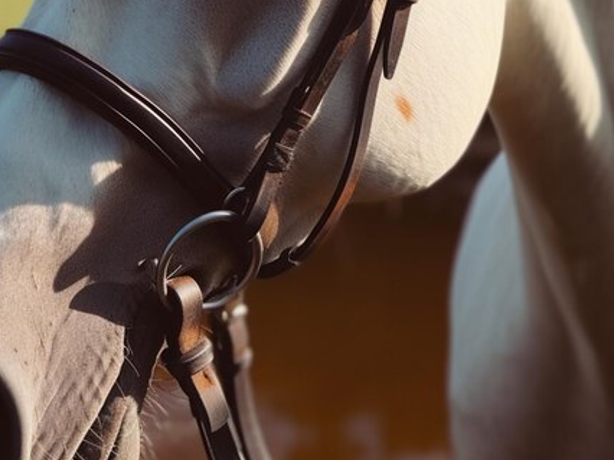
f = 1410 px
[INFO] camera-to-metal ring at pixel (192, 230) distance: 96.0 centimetres
[INFO] the spot at (205, 16) depth from viewpoint: 96.8 centimetres
[INFO] Distance (the spot at (290, 107), the metal ring at pixel (192, 230)): 11.0 centimetres
[INFO] estimated 3D distance, the spot at (98, 240) to the spot at (209, 130): 10.9 centimetres
[INFO] the spot at (98, 240) depth value: 95.1 centimetres
[INFO] the spot at (290, 107) distance from lens: 98.7 centimetres
[INFO] lens-to-spot at (209, 130) distance: 98.9 centimetres
